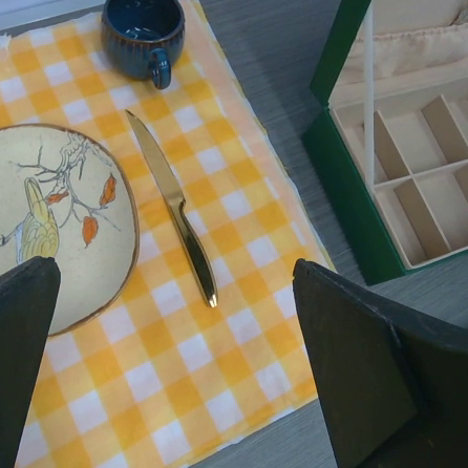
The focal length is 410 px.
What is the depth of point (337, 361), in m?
0.109
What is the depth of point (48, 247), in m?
0.363
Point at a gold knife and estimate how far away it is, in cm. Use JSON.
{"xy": [169, 187], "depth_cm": 40.3}
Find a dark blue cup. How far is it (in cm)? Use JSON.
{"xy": [144, 17], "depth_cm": 43.1}
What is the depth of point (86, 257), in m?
0.363
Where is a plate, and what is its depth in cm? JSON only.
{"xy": [20, 192], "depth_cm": 37.5}
